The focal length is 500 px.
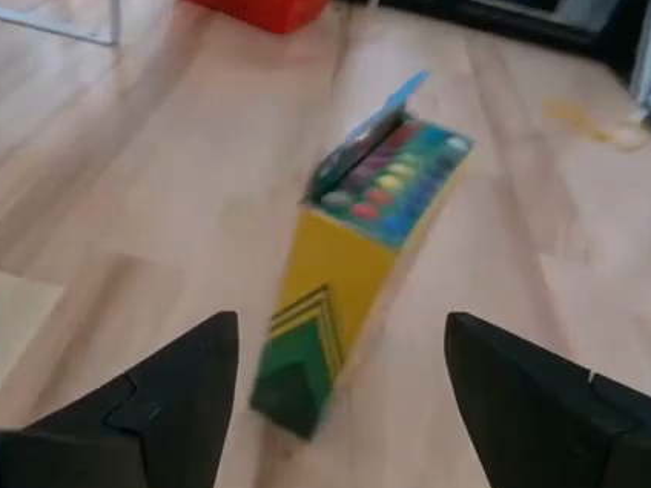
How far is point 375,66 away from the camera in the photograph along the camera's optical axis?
467mm

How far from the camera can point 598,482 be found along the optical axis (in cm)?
6.2

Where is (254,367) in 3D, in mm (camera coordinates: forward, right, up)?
(197, -29, -49)

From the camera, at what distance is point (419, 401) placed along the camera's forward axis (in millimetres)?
204

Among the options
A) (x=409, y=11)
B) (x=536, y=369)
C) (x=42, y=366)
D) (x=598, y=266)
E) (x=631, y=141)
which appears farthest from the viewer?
(x=409, y=11)

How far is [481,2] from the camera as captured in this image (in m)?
0.64

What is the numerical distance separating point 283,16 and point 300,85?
0.10 metres

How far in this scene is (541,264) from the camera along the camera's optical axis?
0.964 feet

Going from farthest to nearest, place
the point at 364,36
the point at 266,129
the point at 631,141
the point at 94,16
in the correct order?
the point at 364,36, the point at 631,141, the point at 94,16, the point at 266,129

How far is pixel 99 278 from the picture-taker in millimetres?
212

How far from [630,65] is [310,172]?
0.53m

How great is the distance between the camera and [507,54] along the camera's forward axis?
58.7cm

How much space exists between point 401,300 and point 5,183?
0.682ft

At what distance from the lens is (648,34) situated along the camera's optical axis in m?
0.58

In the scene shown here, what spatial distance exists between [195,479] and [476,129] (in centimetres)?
38.9

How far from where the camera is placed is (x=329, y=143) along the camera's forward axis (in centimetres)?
34.4

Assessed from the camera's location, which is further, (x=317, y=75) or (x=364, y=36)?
(x=364, y=36)

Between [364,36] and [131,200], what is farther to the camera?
[364,36]

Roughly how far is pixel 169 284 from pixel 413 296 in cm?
11.8

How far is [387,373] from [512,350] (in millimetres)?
131

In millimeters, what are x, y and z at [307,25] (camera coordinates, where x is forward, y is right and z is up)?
(514, -19, 225)

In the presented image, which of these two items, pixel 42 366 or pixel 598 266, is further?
pixel 598 266

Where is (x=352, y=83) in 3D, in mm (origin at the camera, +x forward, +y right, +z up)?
(429, 22, 137)
